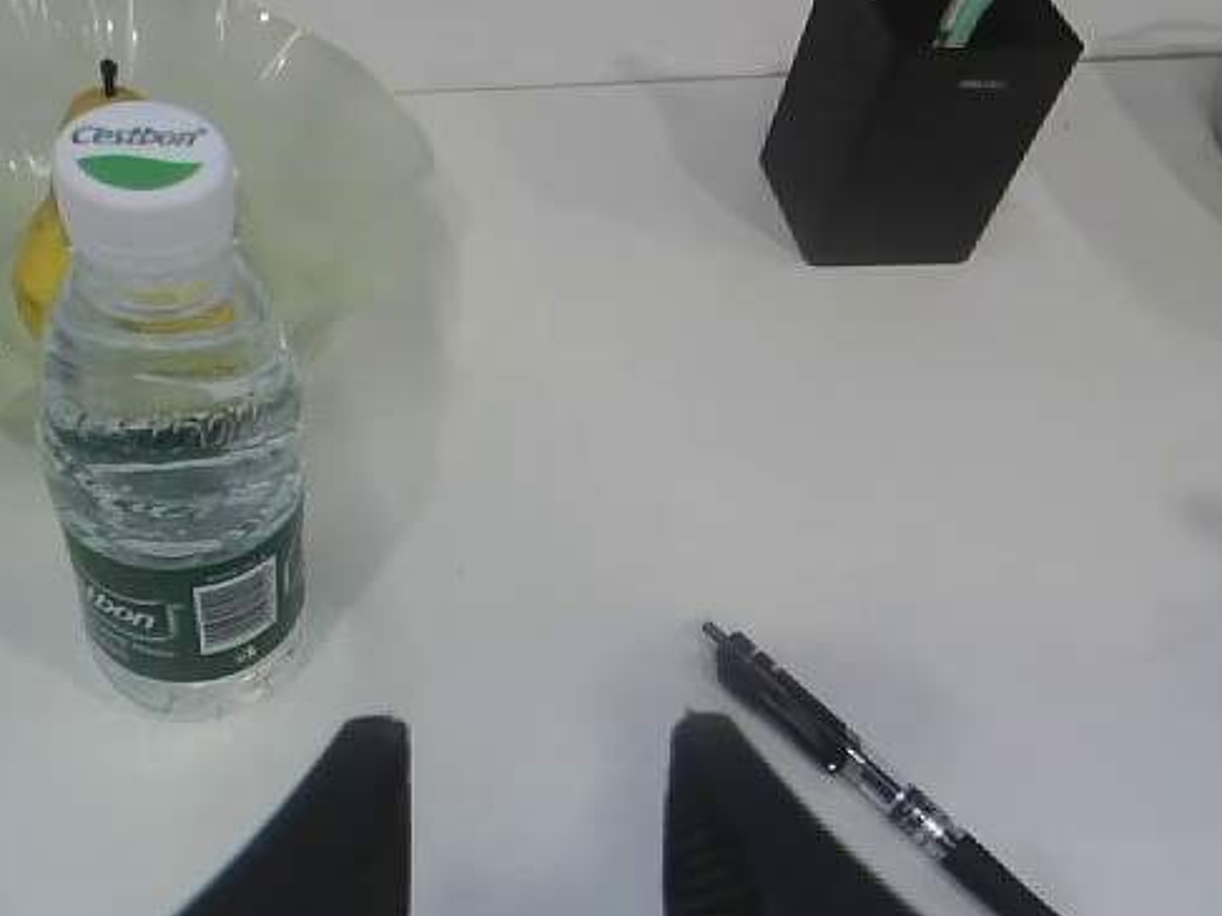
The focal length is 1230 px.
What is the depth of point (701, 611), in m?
0.394
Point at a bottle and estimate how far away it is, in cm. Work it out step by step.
Pixel: (171, 390)
Opposite edges: (40, 413), (298, 405)
Apparent span = sqrt((298 - 40)**2 + (413 - 405)**2) = 258 px
True span ~ 5.4 cm
Depth = focal length * true span / apparent span = 1230 * 5.4 / 258 = 25.7 cm
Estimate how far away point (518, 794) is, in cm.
34.8
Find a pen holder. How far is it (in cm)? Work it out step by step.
Pixel: (897, 146)
Opposite edges: (793, 68), (1027, 151)
Apparent span = sqrt((1027 - 793)**2 + (151 - 68)**2) = 248 px
True span ~ 9.6 cm
Depth = focal length * true span / apparent span = 1230 * 9.6 / 248 = 47.6 cm
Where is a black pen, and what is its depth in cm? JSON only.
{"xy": [746, 671], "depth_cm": 37.3}
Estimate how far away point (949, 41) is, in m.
0.487
